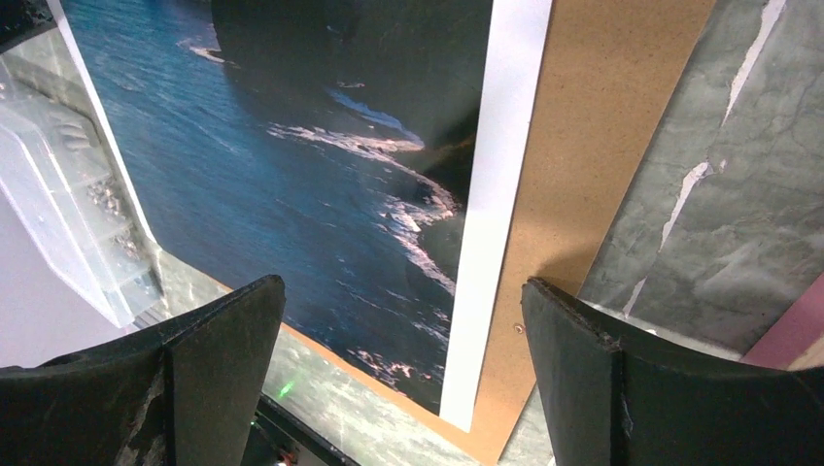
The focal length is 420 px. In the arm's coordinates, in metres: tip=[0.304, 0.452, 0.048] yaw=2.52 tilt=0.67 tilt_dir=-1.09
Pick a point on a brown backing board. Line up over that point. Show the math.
Brown backing board: at (583, 146)
Going straight down, the gripper lands at: (445, 247)
Offset right in the image: about 0.044 m
Offset up in the image: about 0.052 m
Image right, in the arm's axes = (cos(yaw), sin(yaw)) = (cos(2.52), sin(2.52)) = (-0.813, 0.582)
Image up, in the arm's axes = (-sin(yaw), cos(yaw)) = (-0.582, -0.813)
Move = offset right * image right + offset up * image up = 0.044 * (-0.813, 0.582) + 0.052 * (-0.582, -0.813) = (-0.066, -0.017) m
Goal = tip + move = (0.304, 0.452) + (-0.066, -0.017) = (0.238, 0.435) m
Length of the move = sqrt((-0.066)^2 + (-0.017)^2) = 0.068 m
Already lined up (within 0.02 m)? 0.068 >= 0.02, so no
